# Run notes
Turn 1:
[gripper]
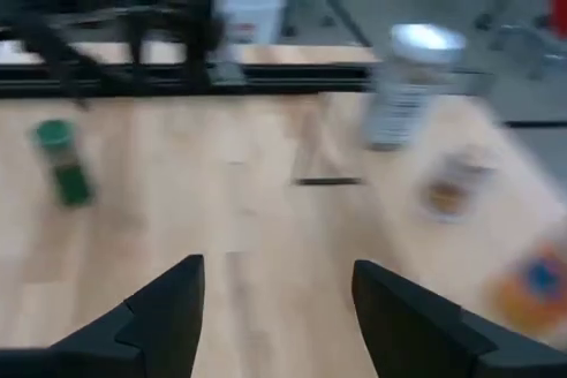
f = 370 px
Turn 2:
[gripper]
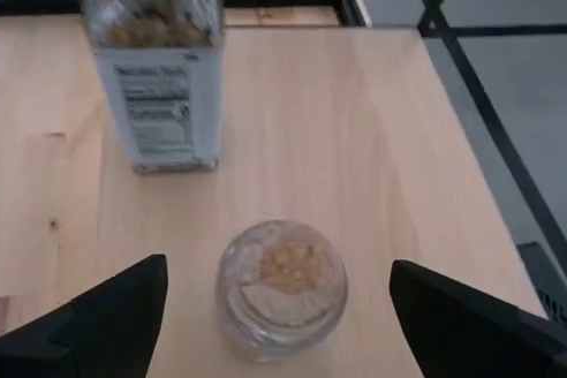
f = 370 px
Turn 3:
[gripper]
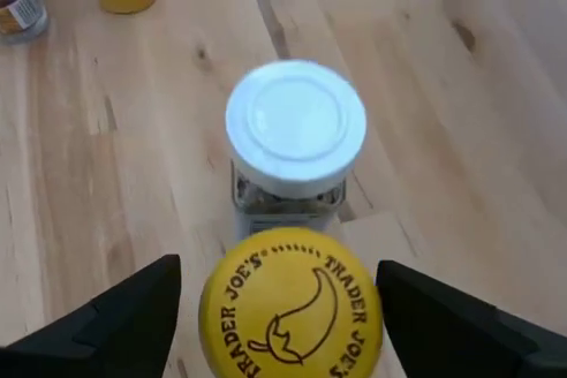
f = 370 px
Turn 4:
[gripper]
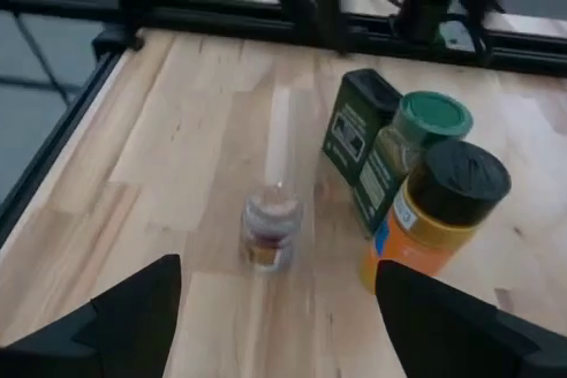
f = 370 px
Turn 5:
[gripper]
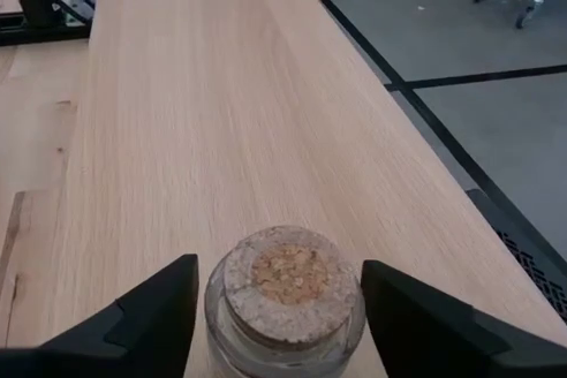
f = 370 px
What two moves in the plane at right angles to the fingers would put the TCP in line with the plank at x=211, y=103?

3.3 centimeters left and 3.6 centimeters up

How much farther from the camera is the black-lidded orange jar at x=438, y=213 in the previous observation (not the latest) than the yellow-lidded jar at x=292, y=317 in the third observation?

10.0 centimeters

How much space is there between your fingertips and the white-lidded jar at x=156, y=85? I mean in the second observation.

7.5 centimeters

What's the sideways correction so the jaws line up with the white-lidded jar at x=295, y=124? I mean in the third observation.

0.5 centimeters right

